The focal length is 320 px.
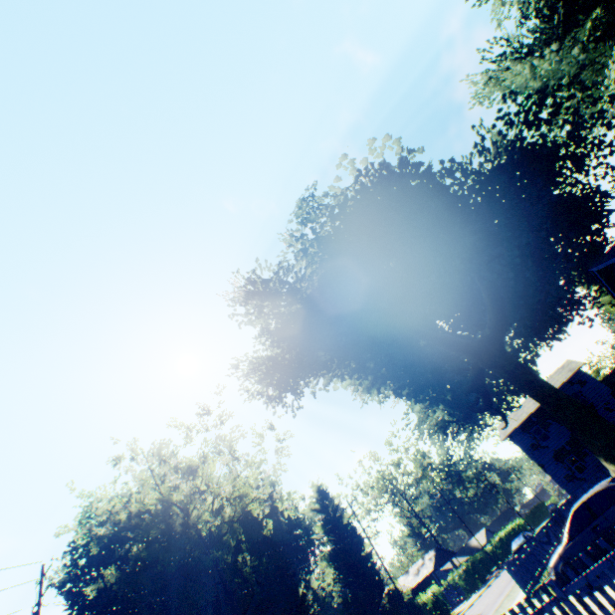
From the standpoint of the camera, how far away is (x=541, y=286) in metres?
18.8

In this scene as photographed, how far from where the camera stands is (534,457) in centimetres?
3299

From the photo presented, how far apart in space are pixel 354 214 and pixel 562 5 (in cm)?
2762

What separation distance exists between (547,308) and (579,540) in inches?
637

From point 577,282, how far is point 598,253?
7.03 ft

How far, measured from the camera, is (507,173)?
19.2m

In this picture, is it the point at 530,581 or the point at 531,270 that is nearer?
the point at 530,581

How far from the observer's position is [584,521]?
1011cm

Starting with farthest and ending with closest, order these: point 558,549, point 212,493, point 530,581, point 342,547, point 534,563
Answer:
1. point 342,547
2. point 212,493
3. point 534,563
4. point 530,581
5. point 558,549

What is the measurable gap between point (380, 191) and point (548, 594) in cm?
1756

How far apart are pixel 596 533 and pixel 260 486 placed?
180 ft

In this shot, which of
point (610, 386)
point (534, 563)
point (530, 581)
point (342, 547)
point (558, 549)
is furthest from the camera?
point (342, 547)

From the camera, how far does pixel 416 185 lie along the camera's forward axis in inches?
814

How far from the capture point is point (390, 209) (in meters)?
18.8

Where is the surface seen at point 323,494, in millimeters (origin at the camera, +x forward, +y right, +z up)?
(42616, 2227, -24671)

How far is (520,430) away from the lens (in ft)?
113

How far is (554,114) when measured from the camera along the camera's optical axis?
55.0ft

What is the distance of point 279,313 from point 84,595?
55.5 m

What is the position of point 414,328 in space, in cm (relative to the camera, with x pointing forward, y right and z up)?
(2171, 731, -141)

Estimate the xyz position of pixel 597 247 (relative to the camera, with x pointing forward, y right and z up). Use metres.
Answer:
(19.94, 18.20, 3.81)

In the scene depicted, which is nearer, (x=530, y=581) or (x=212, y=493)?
(x=530, y=581)

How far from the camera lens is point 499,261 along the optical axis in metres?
22.1
